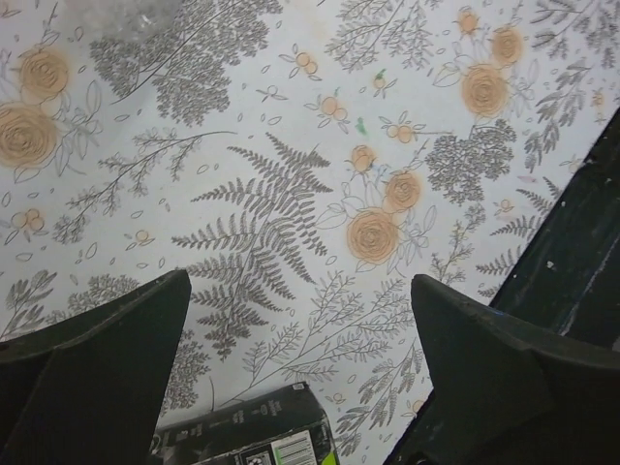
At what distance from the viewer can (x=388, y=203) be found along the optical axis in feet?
0.926

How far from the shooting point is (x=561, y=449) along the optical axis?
0.066m

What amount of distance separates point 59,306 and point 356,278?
198mm

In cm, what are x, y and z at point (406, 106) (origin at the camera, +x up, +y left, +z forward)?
(9.7, -7.8, 28.3)

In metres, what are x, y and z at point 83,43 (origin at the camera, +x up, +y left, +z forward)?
(0.121, 0.138, 0.236)

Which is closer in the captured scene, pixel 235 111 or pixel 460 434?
pixel 460 434

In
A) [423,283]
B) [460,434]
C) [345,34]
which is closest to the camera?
[460,434]

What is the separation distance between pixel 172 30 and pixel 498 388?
0.879ft

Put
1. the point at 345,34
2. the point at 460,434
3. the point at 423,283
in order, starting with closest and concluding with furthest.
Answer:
the point at 460,434 → the point at 423,283 → the point at 345,34

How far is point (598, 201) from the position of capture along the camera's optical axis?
32.6 cm

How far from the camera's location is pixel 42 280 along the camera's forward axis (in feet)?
0.773

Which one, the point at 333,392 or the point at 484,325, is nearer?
the point at 484,325

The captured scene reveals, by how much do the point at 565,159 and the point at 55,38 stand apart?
1.267 ft

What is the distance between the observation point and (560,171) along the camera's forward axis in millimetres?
313

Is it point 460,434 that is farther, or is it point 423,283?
point 423,283

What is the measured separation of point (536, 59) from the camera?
30.5 cm

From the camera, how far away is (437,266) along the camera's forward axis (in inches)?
11.49

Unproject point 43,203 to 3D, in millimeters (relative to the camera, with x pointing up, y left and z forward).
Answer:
(20, 162, 234)

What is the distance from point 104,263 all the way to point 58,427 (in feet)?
0.613

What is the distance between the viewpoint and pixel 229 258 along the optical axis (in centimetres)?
25.9

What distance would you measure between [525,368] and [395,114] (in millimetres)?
239

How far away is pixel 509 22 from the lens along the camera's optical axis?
0.299m

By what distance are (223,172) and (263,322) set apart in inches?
4.18
